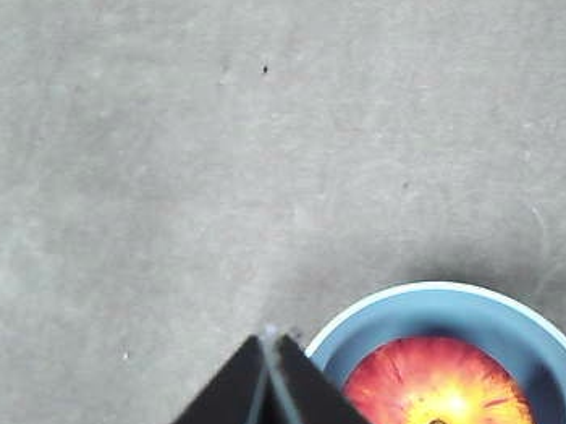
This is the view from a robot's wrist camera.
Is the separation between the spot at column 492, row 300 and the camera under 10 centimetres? no
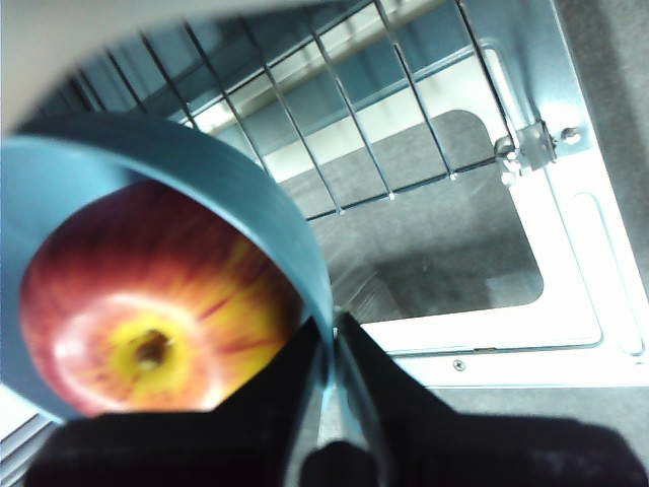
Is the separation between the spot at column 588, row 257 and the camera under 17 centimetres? no
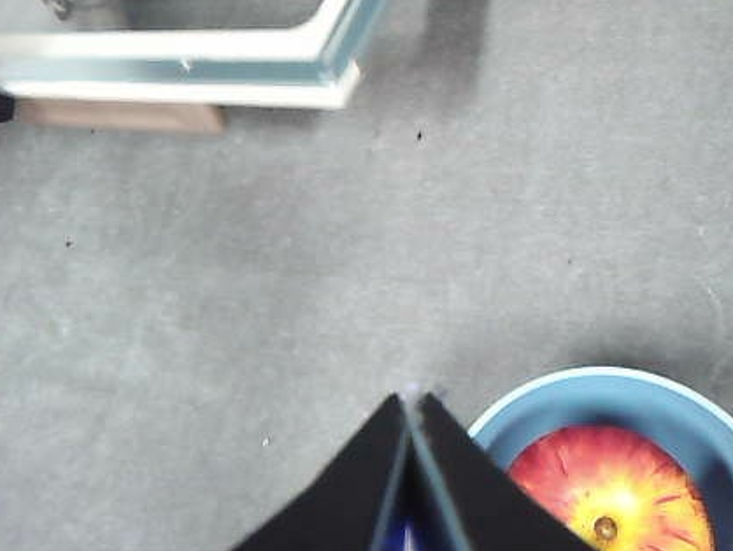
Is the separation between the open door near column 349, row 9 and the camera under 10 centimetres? no
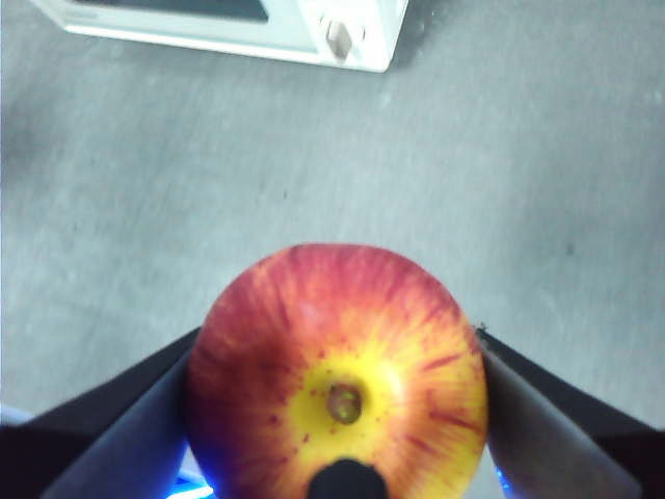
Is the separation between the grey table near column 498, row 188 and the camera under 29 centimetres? no
